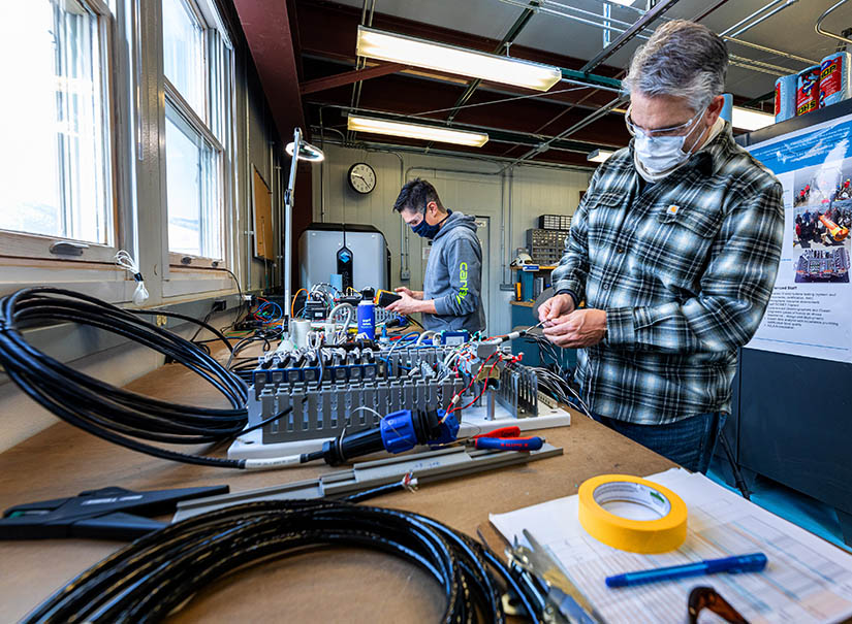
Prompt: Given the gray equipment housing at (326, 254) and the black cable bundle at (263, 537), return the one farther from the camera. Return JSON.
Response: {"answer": "gray equipment housing"}

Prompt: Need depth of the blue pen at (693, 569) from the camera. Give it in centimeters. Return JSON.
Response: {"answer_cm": 38.5}

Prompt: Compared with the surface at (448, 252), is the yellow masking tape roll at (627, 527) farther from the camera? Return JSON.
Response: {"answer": false}

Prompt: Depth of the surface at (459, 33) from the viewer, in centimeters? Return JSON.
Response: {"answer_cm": 298.2}

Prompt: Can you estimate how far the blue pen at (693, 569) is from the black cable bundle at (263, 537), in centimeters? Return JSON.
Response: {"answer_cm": 38.3}

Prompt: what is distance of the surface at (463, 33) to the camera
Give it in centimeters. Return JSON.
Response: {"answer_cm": 298.2}

